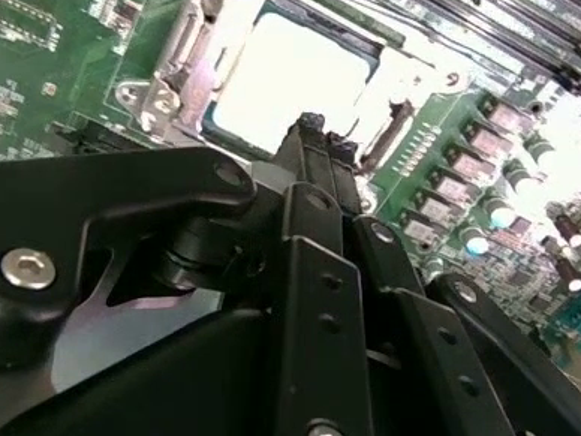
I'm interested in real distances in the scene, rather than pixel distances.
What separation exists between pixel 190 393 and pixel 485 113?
0.163 m

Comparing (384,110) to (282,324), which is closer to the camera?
(282,324)

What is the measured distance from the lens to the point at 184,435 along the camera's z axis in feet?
0.214

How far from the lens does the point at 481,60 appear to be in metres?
0.195

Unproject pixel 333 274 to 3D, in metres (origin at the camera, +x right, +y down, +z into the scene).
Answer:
(0.007, 0.009, 0.094)

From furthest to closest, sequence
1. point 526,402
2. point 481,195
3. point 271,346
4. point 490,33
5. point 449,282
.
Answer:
1. point 481,195
2. point 490,33
3. point 449,282
4. point 526,402
5. point 271,346

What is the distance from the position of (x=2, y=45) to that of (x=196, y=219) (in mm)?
131

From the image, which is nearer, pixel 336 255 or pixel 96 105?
pixel 336 255

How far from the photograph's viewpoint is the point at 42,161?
8.8 centimetres

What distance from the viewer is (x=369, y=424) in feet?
0.228

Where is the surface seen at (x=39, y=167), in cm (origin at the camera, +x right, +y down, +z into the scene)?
(-3.7, -0.8, 8.7)

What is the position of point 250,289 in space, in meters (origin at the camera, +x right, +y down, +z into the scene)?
(-0.007, 0.012, 0.103)

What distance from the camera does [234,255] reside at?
0.109 meters

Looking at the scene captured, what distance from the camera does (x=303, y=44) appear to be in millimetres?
185

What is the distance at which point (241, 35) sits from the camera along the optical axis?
18.3 centimetres

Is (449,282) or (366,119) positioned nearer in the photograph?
(449,282)

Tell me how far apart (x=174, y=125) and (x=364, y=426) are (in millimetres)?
151

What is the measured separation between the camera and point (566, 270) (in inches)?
9.31

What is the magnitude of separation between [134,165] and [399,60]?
4.62 inches

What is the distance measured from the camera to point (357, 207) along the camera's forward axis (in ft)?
0.434

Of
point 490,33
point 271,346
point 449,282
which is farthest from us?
point 490,33

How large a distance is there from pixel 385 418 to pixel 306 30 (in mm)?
132

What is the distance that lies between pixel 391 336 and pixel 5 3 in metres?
0.164
